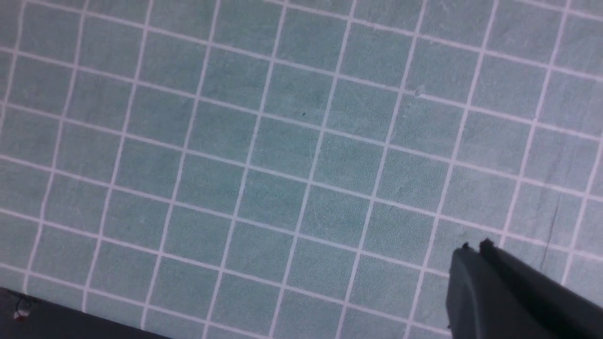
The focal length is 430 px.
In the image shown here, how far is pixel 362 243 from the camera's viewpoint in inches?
12.58

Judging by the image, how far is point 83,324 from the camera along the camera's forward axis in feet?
1.096

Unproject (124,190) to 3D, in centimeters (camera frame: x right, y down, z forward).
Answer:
(-14.3, 1.1, 33.0)

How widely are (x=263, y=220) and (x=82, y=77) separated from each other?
177mm

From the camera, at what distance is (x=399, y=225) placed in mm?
318

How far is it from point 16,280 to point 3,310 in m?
0.027

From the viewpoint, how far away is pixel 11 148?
0.334 metres

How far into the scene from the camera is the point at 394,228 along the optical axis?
1.043 ft

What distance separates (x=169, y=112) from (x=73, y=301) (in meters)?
0.166

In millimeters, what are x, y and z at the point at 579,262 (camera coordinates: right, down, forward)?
(195, 62, 311)

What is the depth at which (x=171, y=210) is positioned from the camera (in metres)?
0.328

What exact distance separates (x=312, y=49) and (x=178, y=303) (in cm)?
21.8

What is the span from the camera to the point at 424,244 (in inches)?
12.47

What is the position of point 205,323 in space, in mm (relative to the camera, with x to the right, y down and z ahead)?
(-81, 112, 328)

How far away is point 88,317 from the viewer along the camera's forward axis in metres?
0.334

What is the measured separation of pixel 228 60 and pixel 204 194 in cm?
10.3

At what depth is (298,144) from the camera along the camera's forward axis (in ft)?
1.052

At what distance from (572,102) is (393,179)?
0.454 feet
